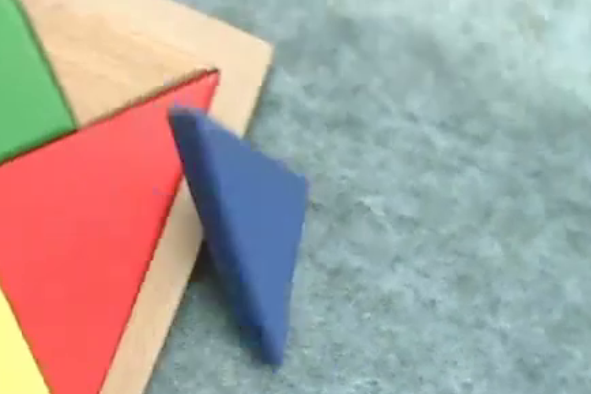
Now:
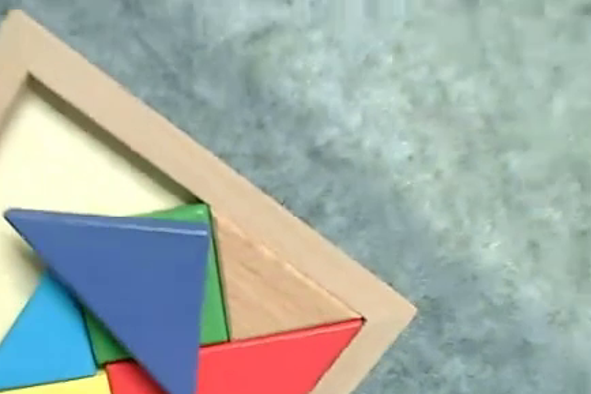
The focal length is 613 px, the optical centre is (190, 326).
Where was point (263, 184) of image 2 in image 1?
out of view
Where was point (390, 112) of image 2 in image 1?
out of view
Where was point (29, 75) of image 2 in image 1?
out of view
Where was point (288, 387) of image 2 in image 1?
[155, 167]
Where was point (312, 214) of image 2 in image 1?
out of view
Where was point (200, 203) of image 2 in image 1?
out of view
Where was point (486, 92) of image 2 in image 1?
out of view
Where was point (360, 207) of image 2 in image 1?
out of view
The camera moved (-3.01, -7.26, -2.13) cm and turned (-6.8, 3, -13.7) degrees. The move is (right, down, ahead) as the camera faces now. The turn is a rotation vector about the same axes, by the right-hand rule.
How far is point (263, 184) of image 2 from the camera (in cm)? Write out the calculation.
Match in image 1: out of view, so can't triangulate
Depth by eye ≈ 15.4 cm
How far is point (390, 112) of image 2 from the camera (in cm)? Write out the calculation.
Match in image 1: out of view, so can't triangulate
Depth by eye ≈ 14.9 cm
